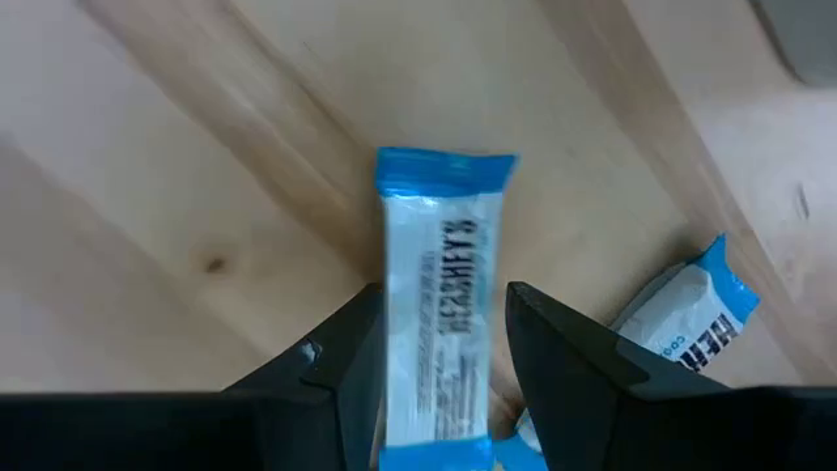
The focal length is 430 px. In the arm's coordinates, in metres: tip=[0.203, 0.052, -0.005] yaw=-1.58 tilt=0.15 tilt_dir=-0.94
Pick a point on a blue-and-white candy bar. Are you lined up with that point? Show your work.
Blue-and-white candy bar: at (445, 314)
Going straight down, the gripper lands at: (459, 306)
Error right in the image ~ -0.004 m
Error up in the image ~ -0.001 m
Image right, in the arm's axes = (cos(yaw), sin(yaw)) = (cos(-1.58), sin(-1.58)) = (-0.009, -1.000)
Image up, in the arm's axes = (-sin(yaw), cos(yaw)) = (1.000, -0.009)
Move = error right * image right + error up * image up = -0.004 * (-0.009, -1.000) + (-0.001) * (1.000, -0.009) = (-0.001, 0.004) m
Goal = tip + move = (0.203, 0.052) + (-0.001, 0.004) = (0.202, 0.056) m
Distance to move = sqrt((-0.001)**2 + 0.004**2) = 0.004 m
Lined up (within 0.02 m)? 0.004 < 0.02, so yes
